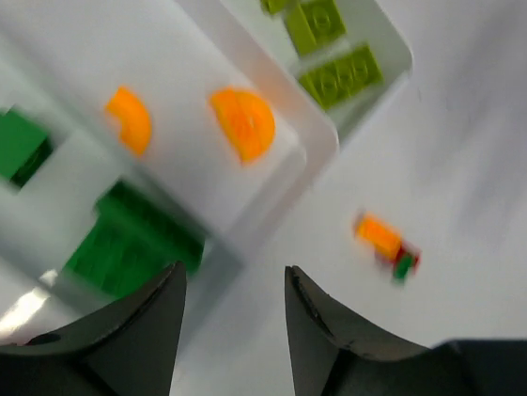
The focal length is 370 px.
**Question:** What's the horizontal offset of the thin dark green lego at pixel (x=15, y=148) from the tool tip in this view, in inches?
**Answer:** 3.9 inches to the left

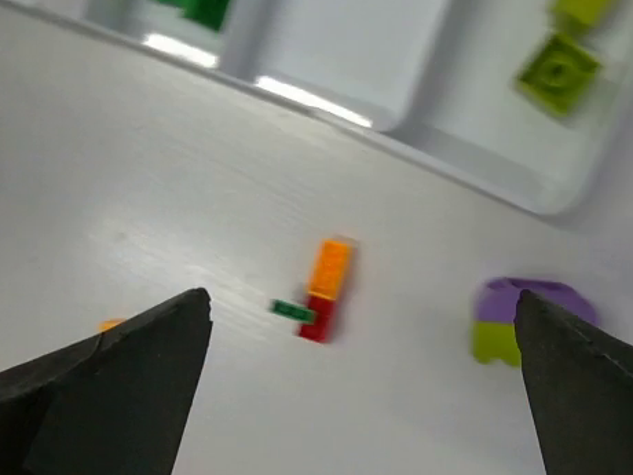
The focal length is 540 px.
**Question:** What's the horizontal offset of the small red plastic brick at pixel (x=318, y=331) from the tool tip in this view, in inches?
**Answer:** 1.2 inches to the left

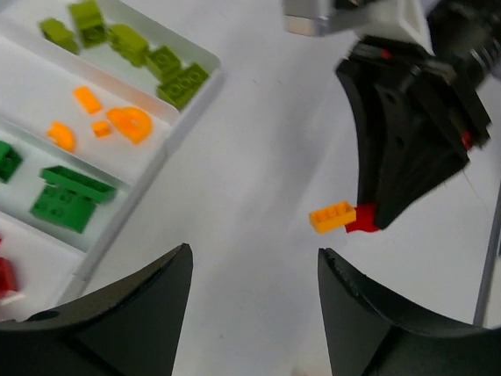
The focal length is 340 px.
**Question:** What's the horizontal offset of the white tray at pixel (x=35, y=75) from the tool tip in this view, in inches?
**Answer:** 10.5 inches to the left

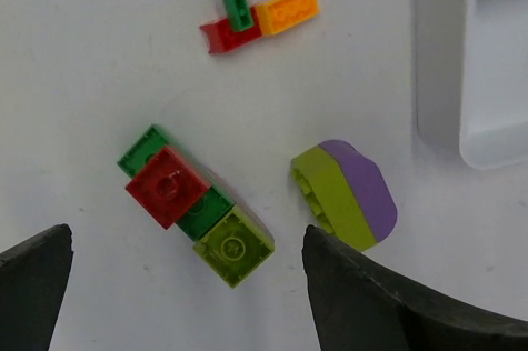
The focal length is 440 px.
**Question:** What's the horizontal offset of the small red plastic brick at pixel (x=168, y=186) from the tool tip in this view, in inches?
**Answer:** 0.5 inches to the left

